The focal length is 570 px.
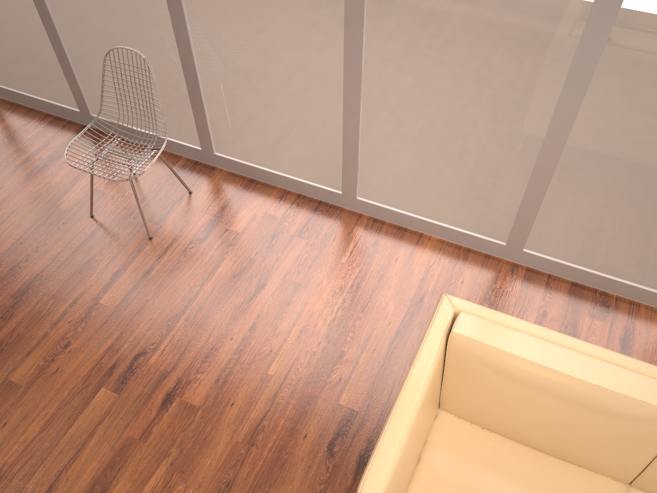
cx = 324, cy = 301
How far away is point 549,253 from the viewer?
314 centimetres

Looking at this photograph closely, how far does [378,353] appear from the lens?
2.95 m

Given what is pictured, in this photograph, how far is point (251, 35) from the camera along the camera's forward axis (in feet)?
9.55

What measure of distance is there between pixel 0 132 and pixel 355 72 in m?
2.82

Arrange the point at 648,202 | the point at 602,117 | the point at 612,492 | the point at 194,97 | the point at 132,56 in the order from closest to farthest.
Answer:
the point at 612,492 < the point at 602,117 < the point at 648,202 < the point at 132,56 < the point at 194,97

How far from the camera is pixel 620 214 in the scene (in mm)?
2755

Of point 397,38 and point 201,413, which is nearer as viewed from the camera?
point 397,38

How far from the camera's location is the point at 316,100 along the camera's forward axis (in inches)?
120

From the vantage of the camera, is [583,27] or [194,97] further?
[194,97]

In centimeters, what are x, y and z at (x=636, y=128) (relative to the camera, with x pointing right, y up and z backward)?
(133, 74, -241)

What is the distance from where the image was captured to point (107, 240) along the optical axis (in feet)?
11.3

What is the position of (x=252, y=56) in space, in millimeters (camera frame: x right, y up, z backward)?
(-381, 1303, -3009)

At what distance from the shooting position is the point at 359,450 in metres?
2.64

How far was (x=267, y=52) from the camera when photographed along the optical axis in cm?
295

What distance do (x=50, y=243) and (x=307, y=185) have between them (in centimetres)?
161

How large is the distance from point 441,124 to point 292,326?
1.29 meters

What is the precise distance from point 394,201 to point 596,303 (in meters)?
1.26

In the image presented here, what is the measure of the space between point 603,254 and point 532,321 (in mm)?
498

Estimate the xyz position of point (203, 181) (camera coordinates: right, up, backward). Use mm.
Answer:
(-804, 797, -3757)

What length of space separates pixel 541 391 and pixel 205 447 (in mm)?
1528

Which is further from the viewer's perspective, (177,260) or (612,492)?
(177,260)

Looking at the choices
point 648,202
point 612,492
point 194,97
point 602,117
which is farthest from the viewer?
point 194,97

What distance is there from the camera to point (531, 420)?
2.09m
